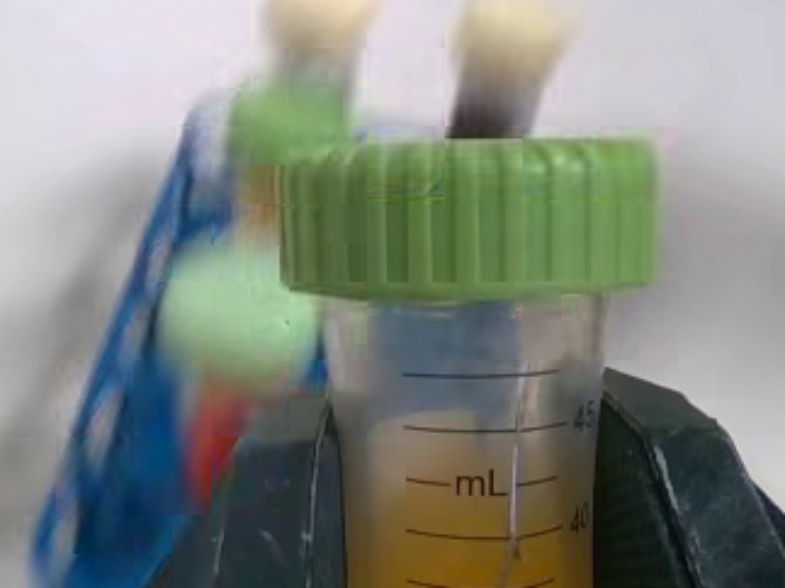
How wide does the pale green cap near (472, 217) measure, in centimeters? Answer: 1.2 centimetres.
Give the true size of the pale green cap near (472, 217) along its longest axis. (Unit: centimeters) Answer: 3.1 centimetres.
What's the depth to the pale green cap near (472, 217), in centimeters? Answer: 7.2 centimetres.
